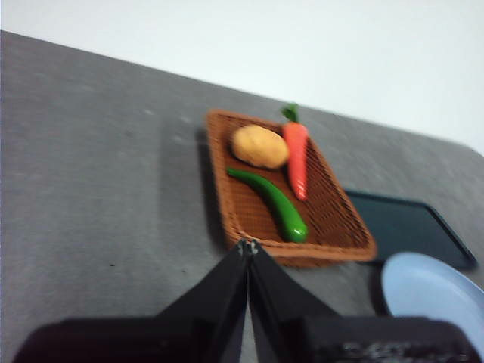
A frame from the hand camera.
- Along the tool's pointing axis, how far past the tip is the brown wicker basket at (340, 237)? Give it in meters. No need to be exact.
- Roughly 0.30 meters.
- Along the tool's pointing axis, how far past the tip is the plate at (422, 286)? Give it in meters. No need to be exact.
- Roughly 0.29 meters.
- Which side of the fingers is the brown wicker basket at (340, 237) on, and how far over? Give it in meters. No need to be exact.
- 0.12 meters right.
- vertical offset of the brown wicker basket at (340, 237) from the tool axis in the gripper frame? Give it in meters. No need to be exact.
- 0.16 meters down.
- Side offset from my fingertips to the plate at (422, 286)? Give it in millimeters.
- 241 millimeters right.
